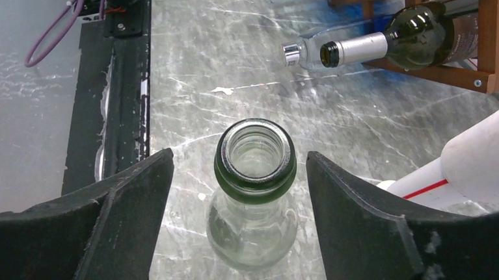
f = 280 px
Suppose the dark open-mouthed bottle at (429, 36) stays put and the gripper edges right from the camera's view. Does the gap between them shrink?
Yes

Sliding the dark open-mouthed bottle at (429, 36) straight sideways in the image until it meets the silver cap at (289, 47), which direction would it travel: left or right?
Left

